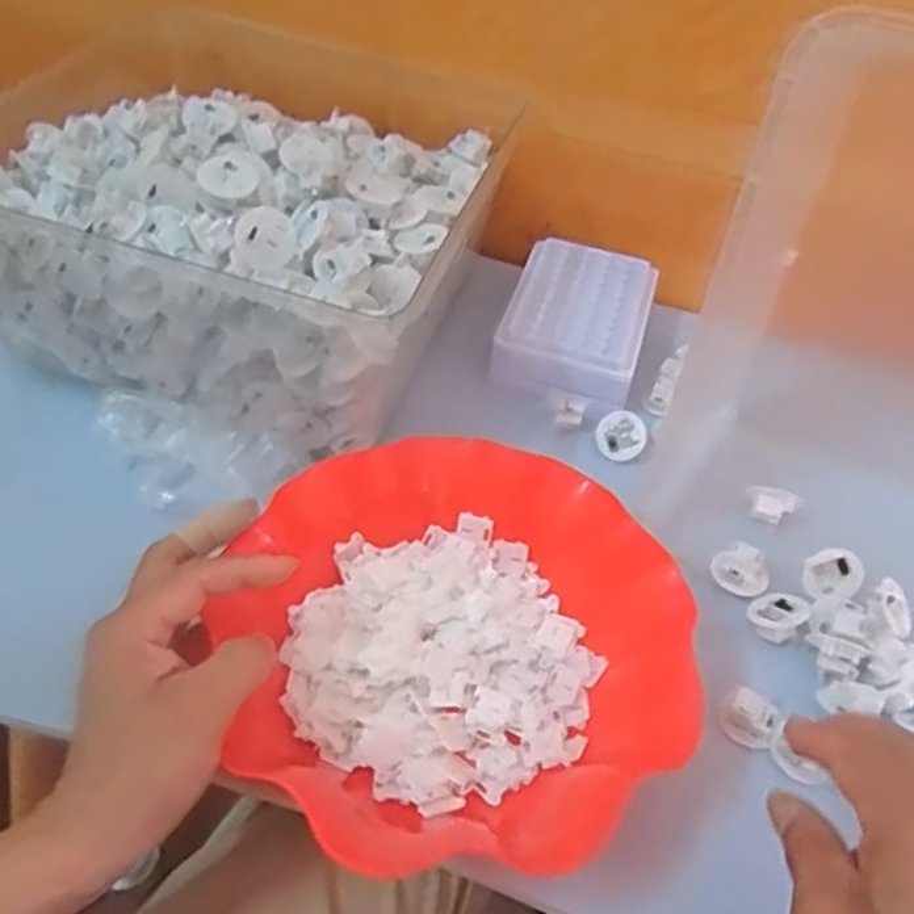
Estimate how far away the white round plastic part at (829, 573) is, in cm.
48.3
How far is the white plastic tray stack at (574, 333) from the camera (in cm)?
61.1
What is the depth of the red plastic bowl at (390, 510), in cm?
41.2
